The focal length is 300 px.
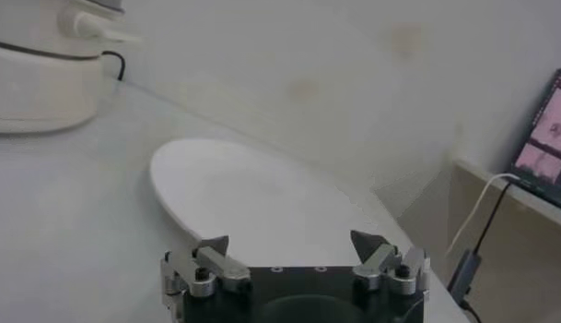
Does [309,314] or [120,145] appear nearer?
[309,314]

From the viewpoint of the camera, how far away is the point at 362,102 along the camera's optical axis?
2.221 ft

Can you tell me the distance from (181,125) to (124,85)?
0.19m

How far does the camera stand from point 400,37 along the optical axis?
64.1 centimetres

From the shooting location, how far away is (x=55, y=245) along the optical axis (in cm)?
21.0

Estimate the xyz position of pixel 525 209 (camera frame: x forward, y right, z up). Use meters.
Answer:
(0.499, 0.406, -0.080)

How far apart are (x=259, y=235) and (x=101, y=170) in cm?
18.2

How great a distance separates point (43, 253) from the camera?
0.657 ft

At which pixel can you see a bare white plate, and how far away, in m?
(257,191), 0.431 m

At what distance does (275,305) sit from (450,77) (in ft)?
2.29

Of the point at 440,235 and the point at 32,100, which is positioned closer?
the point at 32,100

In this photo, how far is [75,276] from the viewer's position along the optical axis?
195 millimetres

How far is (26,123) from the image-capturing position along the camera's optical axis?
30.0cm

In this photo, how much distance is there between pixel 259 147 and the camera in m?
0.65

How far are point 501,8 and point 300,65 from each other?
429 millimetres

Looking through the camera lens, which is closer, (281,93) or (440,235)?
(281,93)

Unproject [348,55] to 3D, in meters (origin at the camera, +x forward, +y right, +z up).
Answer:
(0.647, 0.144, 0.222)

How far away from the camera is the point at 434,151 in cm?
71.6
